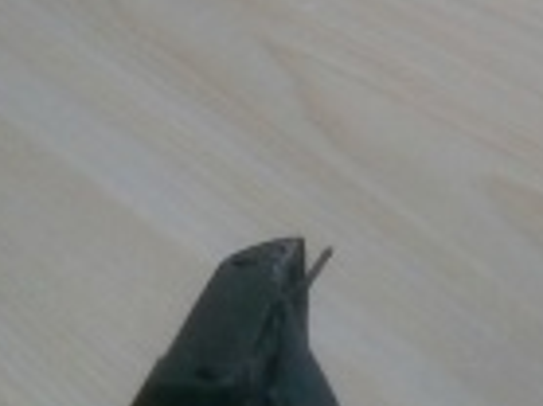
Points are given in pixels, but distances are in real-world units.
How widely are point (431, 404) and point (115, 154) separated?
11.8 cm

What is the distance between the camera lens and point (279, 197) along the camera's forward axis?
234 millimetres

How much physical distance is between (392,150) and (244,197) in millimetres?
43

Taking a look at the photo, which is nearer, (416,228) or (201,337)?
(201,337)

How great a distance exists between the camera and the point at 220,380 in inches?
2.89

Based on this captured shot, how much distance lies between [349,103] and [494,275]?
71 millimetres

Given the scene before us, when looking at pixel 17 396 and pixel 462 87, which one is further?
pixel 462 87

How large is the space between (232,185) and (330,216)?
0.03m

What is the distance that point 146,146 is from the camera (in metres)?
0.25

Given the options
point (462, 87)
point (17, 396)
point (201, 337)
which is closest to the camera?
point (201, 337)

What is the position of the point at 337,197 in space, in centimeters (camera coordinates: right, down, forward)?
(1.9, -0.1, 23.1)

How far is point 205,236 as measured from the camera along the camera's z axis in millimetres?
230

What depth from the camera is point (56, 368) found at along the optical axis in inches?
8.38

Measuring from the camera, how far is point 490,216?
21.9 centimetres

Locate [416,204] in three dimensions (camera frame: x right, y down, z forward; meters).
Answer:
(0.039, 0.001, 0.225)

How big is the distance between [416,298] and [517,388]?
3.4cm

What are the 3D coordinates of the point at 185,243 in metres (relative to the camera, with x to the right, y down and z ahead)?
(-0.022, 0.011, 0.229)

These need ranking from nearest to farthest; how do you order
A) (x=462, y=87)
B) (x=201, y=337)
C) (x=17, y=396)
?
(x=201, y=337), (x=17, y=396), (x=462, y=87)

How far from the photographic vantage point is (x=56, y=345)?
0.712ft

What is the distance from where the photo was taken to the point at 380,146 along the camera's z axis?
23.9 cm

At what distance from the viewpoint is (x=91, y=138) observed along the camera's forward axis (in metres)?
0.26

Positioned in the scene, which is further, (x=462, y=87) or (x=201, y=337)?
(x=462, y=87)

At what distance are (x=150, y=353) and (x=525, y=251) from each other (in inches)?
3.80
